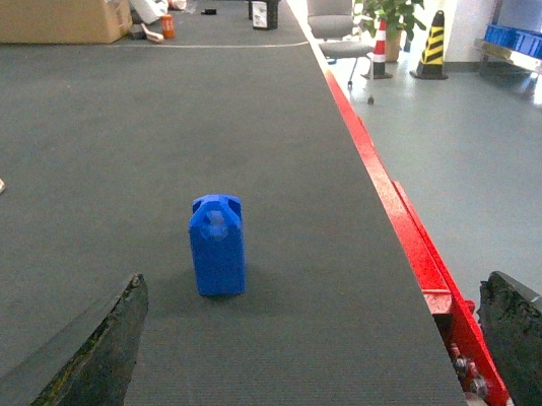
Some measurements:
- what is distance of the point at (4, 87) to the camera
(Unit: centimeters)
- ~99.7 centimeters
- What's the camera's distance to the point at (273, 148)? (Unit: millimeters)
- ~696 millimeters
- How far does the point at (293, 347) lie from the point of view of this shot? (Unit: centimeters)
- ~34.3 centimeters
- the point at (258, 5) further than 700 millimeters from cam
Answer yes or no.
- yes
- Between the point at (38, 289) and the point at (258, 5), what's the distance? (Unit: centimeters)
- ~155.7 centimeters
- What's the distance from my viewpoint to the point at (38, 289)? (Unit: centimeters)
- ~40.2 centimeters
